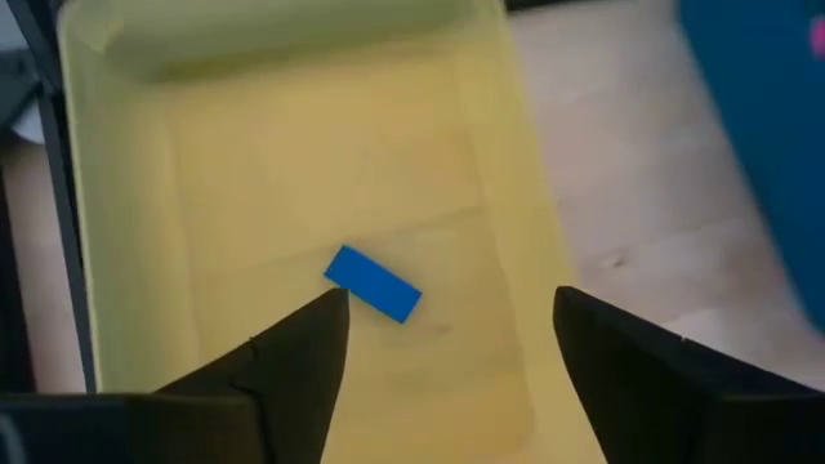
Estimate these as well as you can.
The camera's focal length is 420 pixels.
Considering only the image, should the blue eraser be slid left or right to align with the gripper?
Right.
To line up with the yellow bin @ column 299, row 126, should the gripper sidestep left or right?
Left.
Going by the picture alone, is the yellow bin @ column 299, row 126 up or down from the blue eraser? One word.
Up.
